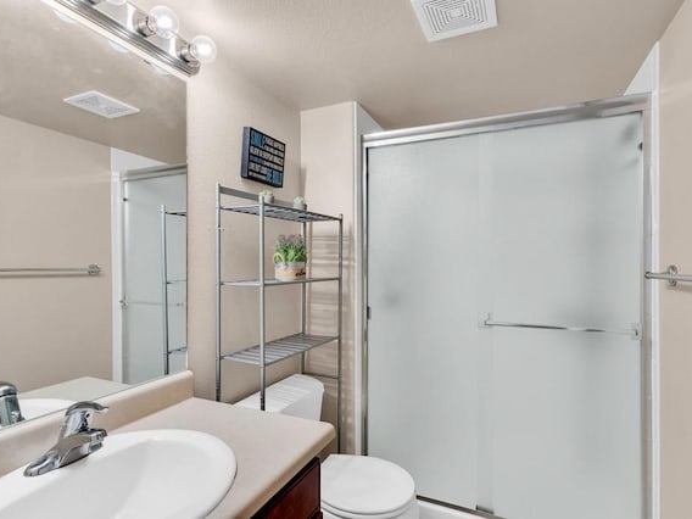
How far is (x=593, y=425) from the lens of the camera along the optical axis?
156 cm

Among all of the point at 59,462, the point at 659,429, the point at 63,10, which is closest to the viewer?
the point at 59,462

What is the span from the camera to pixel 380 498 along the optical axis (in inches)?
54.6

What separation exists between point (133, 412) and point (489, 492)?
1601 millimetres

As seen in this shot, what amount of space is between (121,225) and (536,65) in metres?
1.77

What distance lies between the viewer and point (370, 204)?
2015 mm

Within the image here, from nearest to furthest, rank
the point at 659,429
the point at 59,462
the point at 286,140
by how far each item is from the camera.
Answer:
the point at 59,462
the point at 659,429
the point at 286,140

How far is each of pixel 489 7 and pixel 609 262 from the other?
3.68 feet

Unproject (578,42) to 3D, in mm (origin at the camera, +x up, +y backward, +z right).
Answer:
(856, -1423, 915)

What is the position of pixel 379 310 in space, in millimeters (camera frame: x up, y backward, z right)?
(-277, -1996, 185)

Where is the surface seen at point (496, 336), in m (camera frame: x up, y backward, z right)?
(-0.37, -1.72, 0.72)

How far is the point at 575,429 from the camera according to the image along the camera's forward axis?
5.22 ft

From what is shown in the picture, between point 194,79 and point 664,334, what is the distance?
2069 millimetres

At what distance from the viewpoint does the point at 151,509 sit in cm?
84

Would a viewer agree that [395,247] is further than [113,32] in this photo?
Yes

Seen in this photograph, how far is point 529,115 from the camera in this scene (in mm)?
1650

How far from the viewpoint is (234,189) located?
1.61 m

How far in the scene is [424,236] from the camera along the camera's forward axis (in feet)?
6.18

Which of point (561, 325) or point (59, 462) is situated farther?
point (561, 325)

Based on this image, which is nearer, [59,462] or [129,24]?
[59,462]

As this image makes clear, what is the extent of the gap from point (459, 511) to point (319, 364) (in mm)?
999

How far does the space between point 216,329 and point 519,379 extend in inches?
54.2

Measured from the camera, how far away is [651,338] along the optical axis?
1463mm
